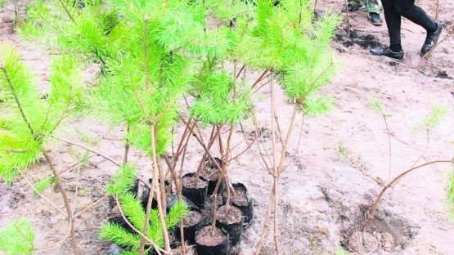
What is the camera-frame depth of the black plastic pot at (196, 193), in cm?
257.8
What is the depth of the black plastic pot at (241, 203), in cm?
262.5
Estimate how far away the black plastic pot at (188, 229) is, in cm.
236.5
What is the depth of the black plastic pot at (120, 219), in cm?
241.6
